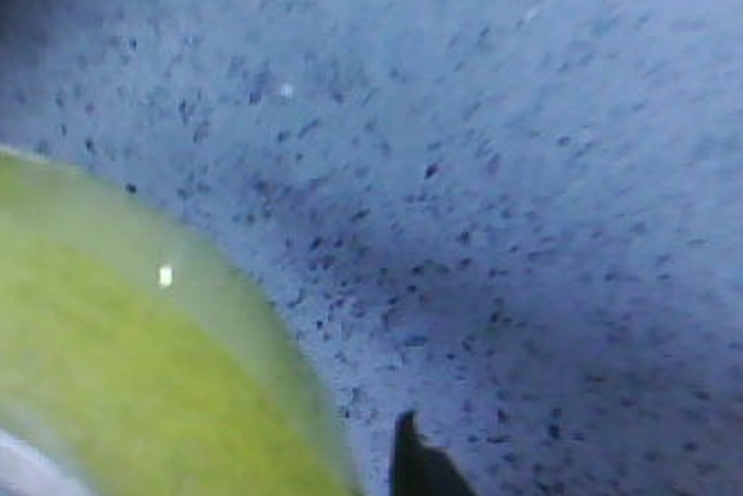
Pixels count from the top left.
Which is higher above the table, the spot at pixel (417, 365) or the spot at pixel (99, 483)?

spot at pixel (99, 483)

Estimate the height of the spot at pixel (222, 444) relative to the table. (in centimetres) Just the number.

15.5

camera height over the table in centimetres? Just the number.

23.6

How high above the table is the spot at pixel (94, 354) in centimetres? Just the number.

15.8

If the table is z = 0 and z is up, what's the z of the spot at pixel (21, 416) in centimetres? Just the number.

16.0

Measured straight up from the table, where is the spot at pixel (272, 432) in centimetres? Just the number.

15.3

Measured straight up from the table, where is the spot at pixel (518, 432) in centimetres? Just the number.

0.0

